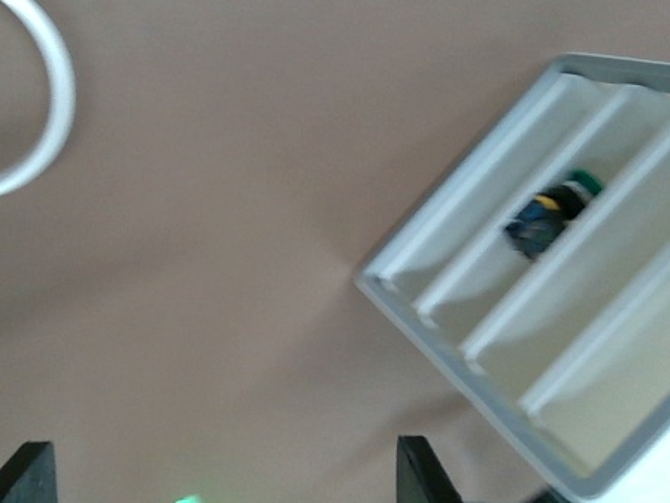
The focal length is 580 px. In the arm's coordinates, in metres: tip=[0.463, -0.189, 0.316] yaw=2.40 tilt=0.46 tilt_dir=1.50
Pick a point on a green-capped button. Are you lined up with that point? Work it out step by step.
Green-capped button: pixel (552, 214)
Going straight down, the gripper lands at: (126, 145)
Error right in the picture ≈ 0.308 m
Error up in the picture ≈ -0.056 m
Picture right, in the arm's axes = (cos(yaw), sin(yaw)) = (cos(2.40), sin(2.40)) = (-0.737, 0.675)
Picture up, in the arm's axes = (-sin(yaw), cos(yaw)) = (-0.675, -0.737)
Move = error right × picture right + error up × picture up = 0.308 × (-0.737, 0.675) + (-0.056) × (-0.675, -0.737) = (-0.189, 0.249) m
New position = tip + move = (0.463, -0.189) + (-0.189, 0.249) = (0.274, 0.060) m
Distance to move = √((-0.189)² + 0.249²) = 0.313 m
Lined up (within 0.02 m)? 0.313 ≥ 0.02, so no
